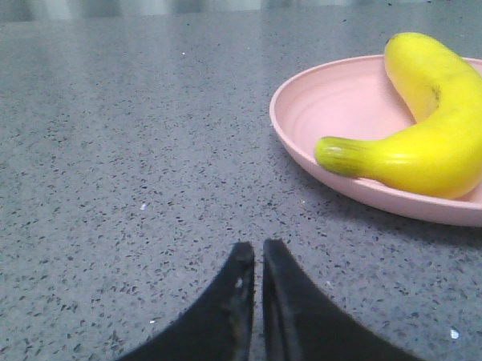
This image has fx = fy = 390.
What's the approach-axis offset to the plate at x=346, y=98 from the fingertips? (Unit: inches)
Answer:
approx. 8.5 inches
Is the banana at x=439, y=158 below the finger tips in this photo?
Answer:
no
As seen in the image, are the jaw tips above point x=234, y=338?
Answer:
yes
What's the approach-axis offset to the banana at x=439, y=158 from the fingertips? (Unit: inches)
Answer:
approx. 2.8 inches
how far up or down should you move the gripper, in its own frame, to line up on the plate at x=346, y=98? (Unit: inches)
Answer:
0.8 inches up
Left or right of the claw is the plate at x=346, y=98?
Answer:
right
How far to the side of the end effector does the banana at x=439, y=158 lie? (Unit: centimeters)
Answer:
8.3 centimeters right
